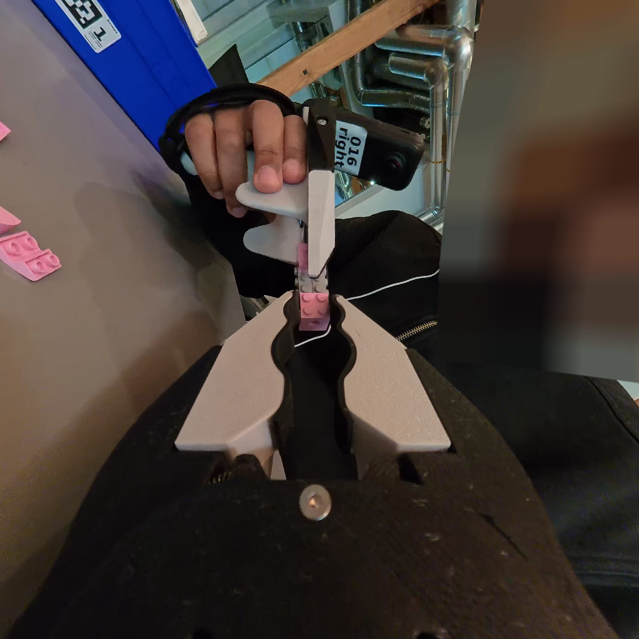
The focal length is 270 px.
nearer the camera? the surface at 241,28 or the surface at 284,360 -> the surface at 284,360
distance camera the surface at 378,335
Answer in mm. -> 101 mm
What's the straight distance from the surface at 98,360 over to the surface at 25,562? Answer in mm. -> 65 mm
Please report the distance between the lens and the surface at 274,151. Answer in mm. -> 169 mm
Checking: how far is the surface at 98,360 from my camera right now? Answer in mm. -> 110 mm
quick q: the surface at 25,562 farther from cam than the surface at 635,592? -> no
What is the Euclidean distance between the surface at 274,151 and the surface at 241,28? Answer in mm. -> 7108 mm
